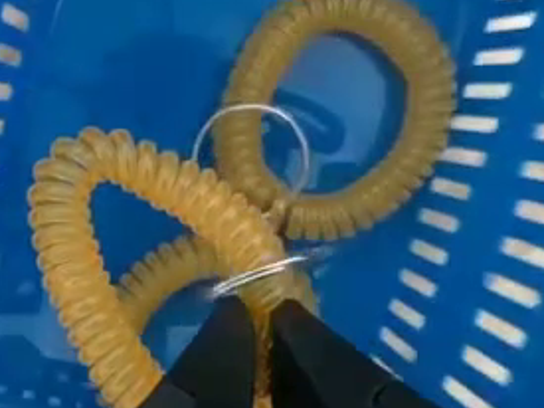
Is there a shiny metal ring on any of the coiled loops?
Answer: Yes, there's a shiny metal ring on a coiled loop.
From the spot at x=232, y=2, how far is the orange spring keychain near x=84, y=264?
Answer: approx. 6.1 cm
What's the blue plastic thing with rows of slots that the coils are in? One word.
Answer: Basket
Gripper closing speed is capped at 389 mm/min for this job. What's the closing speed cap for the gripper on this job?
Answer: 389 mm/min
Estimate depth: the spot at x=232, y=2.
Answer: approx. 13.2 cm
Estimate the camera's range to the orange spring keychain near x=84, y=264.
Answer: approx. 11.5 cm
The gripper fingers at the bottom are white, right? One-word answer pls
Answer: Black
